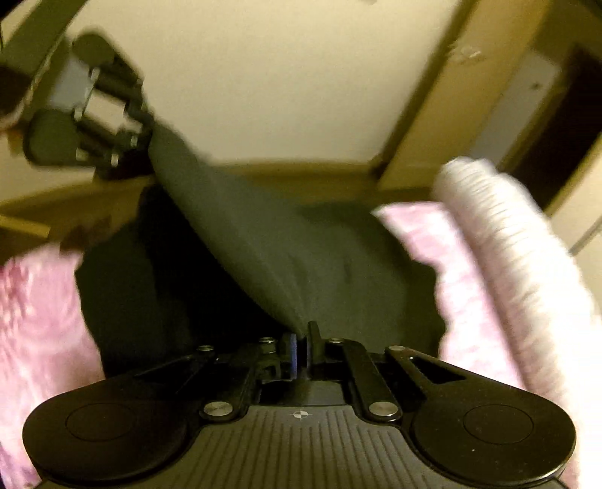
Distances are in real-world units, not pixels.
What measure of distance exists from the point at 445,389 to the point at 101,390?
0.304 feet

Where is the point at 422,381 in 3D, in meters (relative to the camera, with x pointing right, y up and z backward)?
(0.035, -0.034, -0.067)

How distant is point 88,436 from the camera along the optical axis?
0.126 ft

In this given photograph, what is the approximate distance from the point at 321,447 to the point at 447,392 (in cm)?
3.7

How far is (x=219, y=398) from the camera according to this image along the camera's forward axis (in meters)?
0.061

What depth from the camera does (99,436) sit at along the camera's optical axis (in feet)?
0.132

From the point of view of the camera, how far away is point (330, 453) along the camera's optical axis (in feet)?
0.149

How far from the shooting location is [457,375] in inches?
2.68

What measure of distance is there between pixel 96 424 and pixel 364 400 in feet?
0.212

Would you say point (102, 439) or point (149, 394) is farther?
point (149, 394)

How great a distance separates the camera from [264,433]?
0.051 meters

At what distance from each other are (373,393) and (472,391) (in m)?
0.028

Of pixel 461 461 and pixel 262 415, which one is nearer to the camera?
pixel 461 461

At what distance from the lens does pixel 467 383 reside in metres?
0.063

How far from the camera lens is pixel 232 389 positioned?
0.065m

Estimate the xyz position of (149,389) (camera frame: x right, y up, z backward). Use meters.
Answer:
(-0.039, -0.035, -0.061)

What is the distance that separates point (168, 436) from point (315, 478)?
3.2 cm

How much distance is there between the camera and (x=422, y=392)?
0.203 feet

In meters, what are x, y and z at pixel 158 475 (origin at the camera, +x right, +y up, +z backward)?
(-0.025, -0.040, -0.035)
